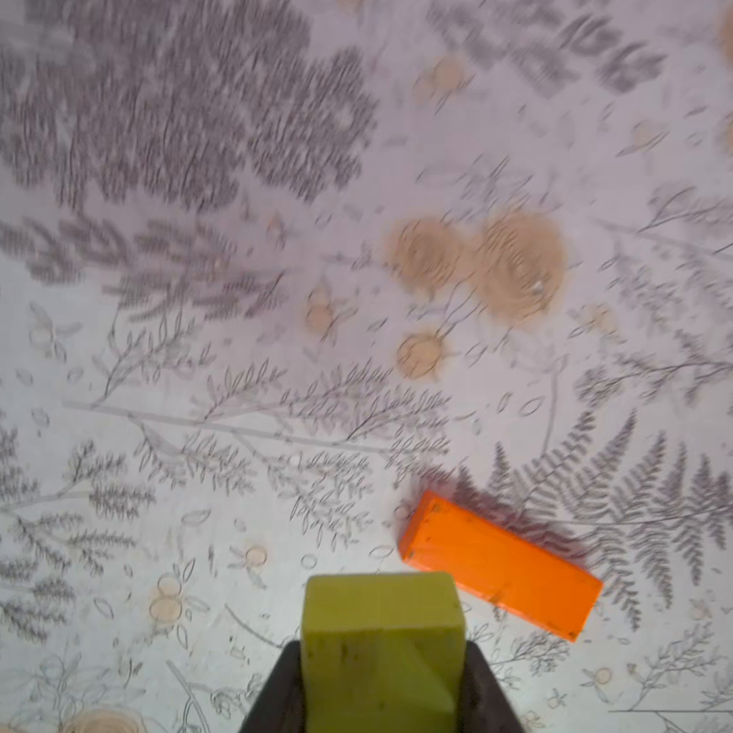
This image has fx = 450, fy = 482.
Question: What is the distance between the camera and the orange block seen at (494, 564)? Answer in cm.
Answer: 18.8

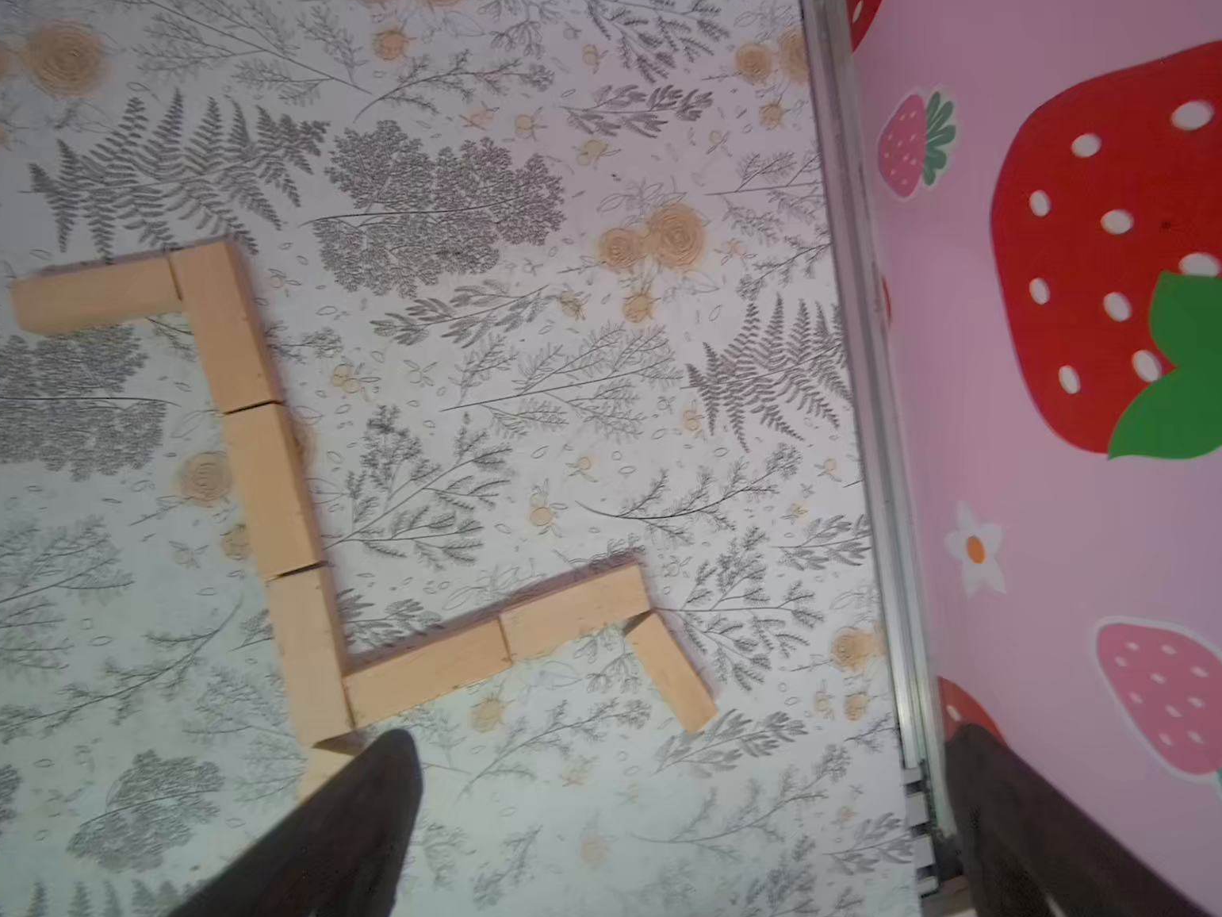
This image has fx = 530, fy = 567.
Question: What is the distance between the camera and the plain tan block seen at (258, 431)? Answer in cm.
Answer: 30.7

